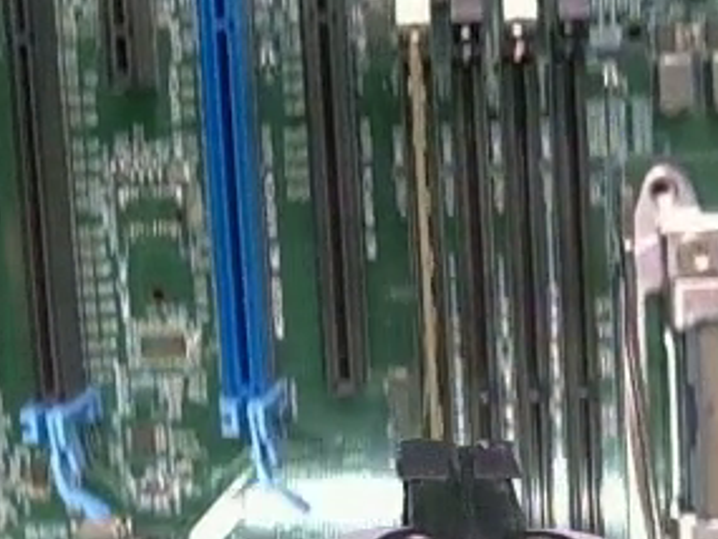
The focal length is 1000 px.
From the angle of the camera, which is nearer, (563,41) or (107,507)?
(563,41)

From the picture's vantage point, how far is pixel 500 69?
19.9 centimetres

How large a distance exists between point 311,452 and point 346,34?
8.9 centimetres

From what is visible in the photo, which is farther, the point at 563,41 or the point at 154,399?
the point at 154,399

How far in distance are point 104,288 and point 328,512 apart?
0.068 m

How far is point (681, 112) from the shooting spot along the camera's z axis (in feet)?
0.652

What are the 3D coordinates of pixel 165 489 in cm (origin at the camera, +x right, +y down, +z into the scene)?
(-4.2, 4.7, 22.3)

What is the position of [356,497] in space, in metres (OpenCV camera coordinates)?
(0.000, 0.048, 0.218)

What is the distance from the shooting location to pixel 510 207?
0.204 metres

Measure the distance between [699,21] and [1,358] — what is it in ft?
0.540

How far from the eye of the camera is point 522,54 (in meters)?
0.194

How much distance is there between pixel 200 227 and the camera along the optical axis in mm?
212

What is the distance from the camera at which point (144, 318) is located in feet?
0.712

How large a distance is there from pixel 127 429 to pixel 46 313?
1.21 inches

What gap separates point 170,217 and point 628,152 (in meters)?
0.097

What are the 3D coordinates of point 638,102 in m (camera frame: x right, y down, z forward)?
(0.058, -0.034, 0.200)

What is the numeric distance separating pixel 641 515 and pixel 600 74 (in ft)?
0.304

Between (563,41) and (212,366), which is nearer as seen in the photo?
(563,41)

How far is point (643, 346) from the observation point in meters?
0.206

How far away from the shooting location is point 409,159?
0.675 ft

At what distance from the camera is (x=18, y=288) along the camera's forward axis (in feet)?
0.716
